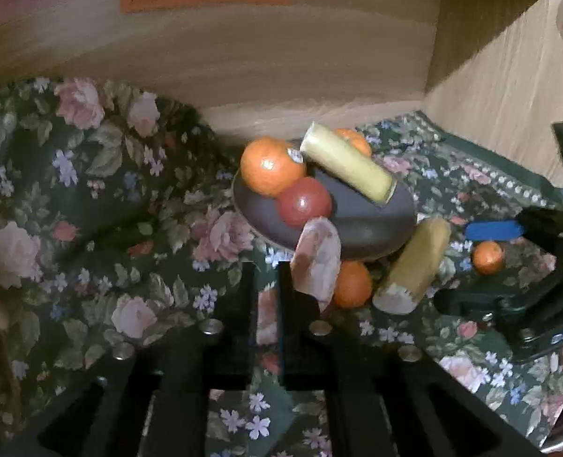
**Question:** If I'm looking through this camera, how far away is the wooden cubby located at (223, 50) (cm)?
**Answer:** I'd say 29.2 cm.

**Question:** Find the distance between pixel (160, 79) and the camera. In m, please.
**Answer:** About 0.281 m.

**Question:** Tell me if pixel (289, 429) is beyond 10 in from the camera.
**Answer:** No.

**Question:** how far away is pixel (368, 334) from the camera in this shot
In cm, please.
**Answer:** It's roughly 19.7 cm from the lens.

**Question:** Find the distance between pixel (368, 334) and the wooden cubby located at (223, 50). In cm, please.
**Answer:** They're about 33.2 cm apart.

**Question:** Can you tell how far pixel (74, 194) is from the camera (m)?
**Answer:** Roughly 0.185 m from the viewpoint.

